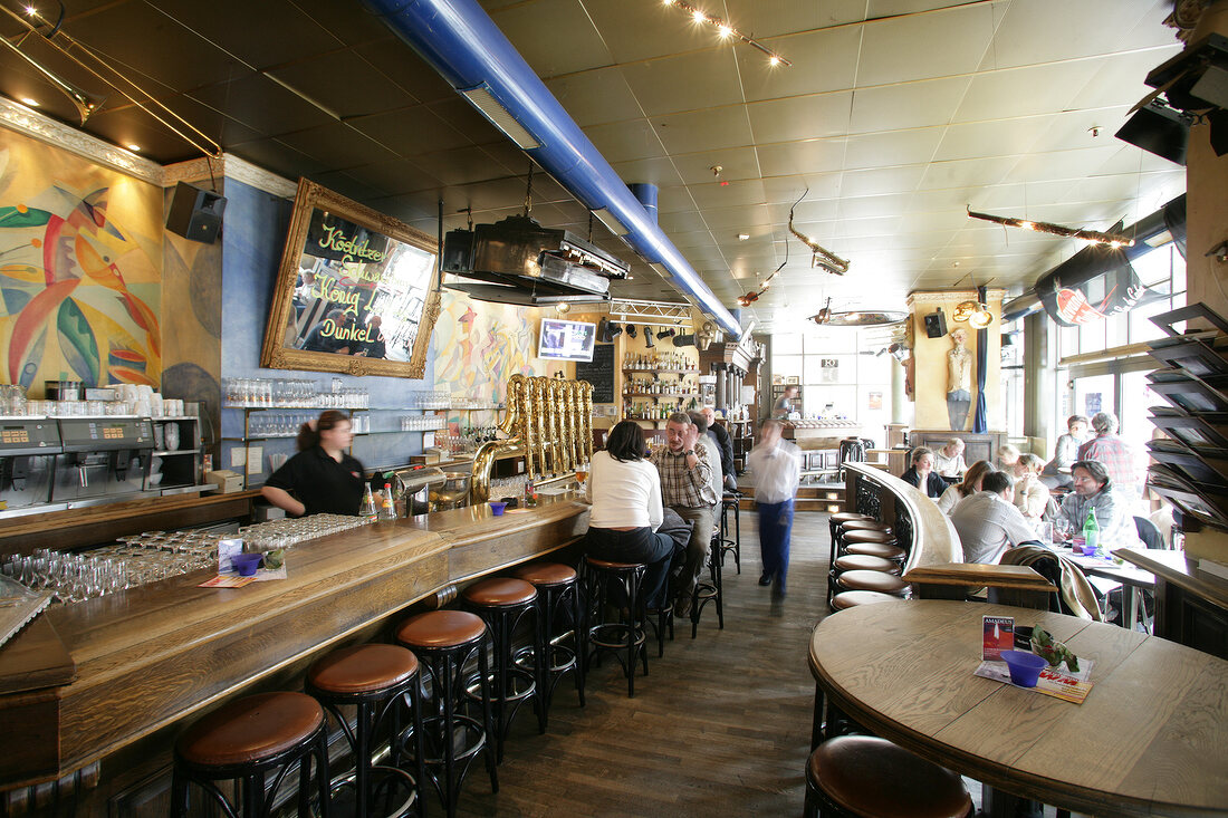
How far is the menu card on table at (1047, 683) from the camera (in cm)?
167.0
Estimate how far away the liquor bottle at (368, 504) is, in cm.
337.5
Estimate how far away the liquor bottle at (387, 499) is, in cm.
316.6
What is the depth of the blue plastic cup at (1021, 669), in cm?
163.0
